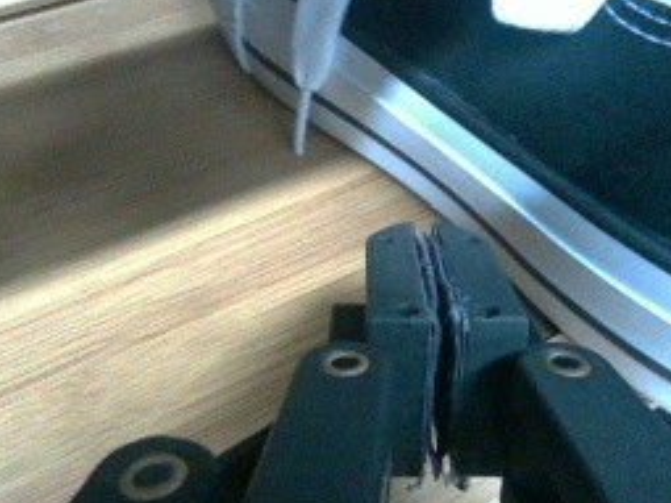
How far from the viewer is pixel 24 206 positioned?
0.149m

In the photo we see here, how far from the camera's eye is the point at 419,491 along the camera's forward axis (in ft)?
0.277

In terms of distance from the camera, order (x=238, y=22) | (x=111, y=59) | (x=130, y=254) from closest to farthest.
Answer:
(x=130, y=254), (x=238, y=22), (x=111, y=59)

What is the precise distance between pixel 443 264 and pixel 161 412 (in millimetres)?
63

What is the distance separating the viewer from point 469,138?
0.392ft

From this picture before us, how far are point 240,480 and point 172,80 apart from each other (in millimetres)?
144

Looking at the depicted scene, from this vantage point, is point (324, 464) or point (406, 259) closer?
point (324, 464)

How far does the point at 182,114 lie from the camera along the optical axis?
167mm

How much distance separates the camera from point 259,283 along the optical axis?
130 mm

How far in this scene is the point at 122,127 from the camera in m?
0.165

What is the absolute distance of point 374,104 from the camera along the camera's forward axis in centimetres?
13.2

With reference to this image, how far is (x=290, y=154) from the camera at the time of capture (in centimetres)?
15.5

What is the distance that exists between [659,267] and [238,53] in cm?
13.1

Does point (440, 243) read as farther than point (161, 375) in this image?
No

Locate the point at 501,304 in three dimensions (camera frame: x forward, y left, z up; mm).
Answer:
(77, -23, -7)

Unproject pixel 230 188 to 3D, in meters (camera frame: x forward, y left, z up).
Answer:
(0.149, 0.027, 0.016)

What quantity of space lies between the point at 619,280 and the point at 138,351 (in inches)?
3.79

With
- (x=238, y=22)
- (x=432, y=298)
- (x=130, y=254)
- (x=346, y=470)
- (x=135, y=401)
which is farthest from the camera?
(x=238, y=22)

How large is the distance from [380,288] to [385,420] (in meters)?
0.027

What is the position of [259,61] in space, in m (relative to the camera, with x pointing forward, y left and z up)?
(0.165, 0.022, 0.054)

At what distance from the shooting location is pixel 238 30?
0.543ft

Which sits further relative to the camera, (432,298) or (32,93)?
(32,93)
